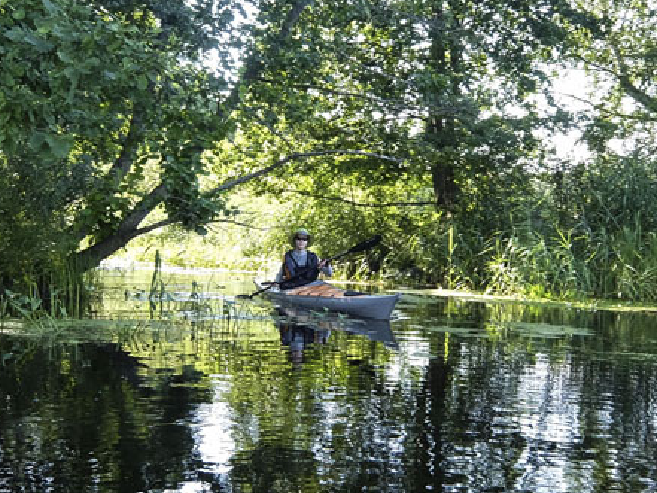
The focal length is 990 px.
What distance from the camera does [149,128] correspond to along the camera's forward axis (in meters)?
11.5

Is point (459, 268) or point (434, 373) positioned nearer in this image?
point (434, 373)

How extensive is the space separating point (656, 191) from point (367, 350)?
443 inches

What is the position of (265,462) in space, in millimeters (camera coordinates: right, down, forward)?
(-300, 1037, 4719)

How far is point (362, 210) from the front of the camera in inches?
962

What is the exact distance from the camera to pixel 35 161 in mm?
11479

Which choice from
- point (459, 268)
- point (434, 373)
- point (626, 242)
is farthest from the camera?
point (459, 268)

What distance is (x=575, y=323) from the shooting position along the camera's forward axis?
13.2 meters

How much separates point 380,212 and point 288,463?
19.7 metres

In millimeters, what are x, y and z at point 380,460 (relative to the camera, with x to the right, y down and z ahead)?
(257, 1056, 4829)

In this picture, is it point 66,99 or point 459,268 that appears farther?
point 459,268

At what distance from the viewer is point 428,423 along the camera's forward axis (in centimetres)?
583

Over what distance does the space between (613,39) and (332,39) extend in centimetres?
982

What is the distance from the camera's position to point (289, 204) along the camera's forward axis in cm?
2584

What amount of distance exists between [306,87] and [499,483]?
38.5 feet

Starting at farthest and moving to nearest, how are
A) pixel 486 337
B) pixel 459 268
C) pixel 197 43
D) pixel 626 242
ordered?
1. pixel 459 268
2. pixel 626 242
3. pixel 197 43
4. pixel 486 337

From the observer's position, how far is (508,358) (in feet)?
30.2

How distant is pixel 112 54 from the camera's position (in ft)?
31.4

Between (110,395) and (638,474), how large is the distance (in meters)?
3.35

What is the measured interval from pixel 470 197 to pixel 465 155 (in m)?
1.83

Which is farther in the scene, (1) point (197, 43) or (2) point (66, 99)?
(1) point (197, 43)

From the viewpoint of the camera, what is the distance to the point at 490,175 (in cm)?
2119

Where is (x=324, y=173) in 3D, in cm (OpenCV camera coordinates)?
(-10, -171, 2328)
